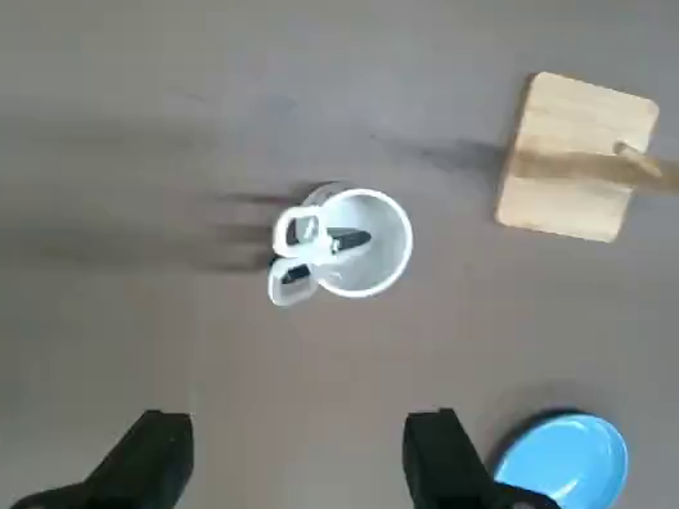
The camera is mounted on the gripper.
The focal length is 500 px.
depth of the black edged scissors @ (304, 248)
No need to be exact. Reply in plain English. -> The black edged scissors @ (304, 248) sits about 0.39 meters away.
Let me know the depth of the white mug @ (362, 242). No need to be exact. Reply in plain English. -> Looks like 0.49 meters.
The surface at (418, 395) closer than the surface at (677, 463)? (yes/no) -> Yes
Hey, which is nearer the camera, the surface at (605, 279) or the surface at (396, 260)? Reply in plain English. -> The nearer one is the surface at (396, 260).
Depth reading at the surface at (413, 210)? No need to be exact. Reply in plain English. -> The camera is 0.52 meters from the surface at (413, 210).
